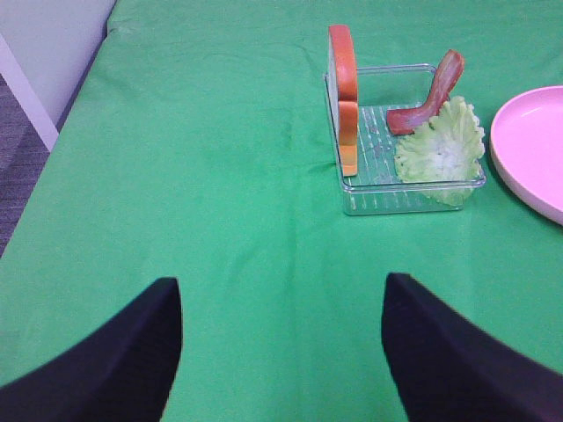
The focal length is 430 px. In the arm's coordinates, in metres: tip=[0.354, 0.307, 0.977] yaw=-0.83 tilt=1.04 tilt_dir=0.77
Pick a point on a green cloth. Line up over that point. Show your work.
Green cloth: at (203, 176)
Spot straight below the gripper: below the image
Offset right in the image: about -0.093 m
Offset up in the image: about 0.266 m
Image right, in the arm's axes = (cos(yaw), sin(yaw)) = (cos(-0.83), sin(-0.83)) = (0.675, -0.738)
Image up, in the arm's axes = (-sin(yaw), cos(yaw)) = (0.738, 0.675)
Move = offset right * image right + offset up * image up = -0.093 * (0.675, -0.738) + 0.266 * (0.738, 0.675) = (0.134, 0.248) m
Goal = tip + move = (0.354, 0.307) + (0.134, 0.248) = (0.488, 0.555) m
Distance to move = sqrt(0.134^2 + 0.248^2) = 0.282 m
Already lined up (within 0.02 m)? 0.282 >= 0.02, so no
